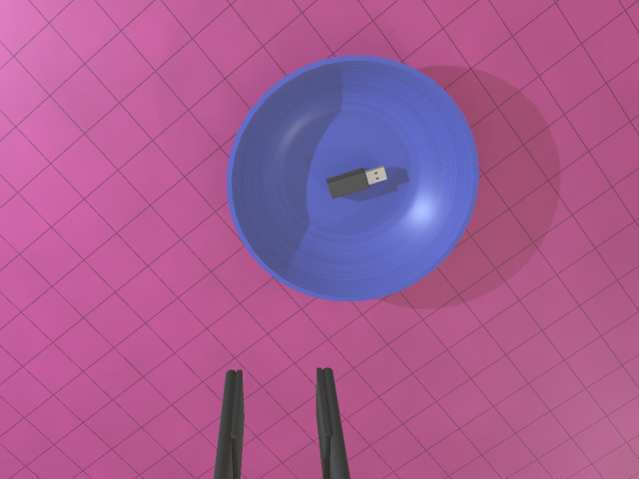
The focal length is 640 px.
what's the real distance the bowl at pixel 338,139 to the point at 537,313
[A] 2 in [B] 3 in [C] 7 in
C
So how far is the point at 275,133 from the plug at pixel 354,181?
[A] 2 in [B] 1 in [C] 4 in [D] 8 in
A
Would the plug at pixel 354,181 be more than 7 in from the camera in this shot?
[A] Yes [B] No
A
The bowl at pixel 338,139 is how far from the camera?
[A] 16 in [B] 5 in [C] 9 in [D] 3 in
A
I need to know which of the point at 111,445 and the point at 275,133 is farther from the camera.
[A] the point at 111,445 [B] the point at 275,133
A
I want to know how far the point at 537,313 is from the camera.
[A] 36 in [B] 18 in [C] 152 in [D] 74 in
B
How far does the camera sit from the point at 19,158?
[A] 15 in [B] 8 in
A
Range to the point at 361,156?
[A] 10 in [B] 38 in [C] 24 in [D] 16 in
D
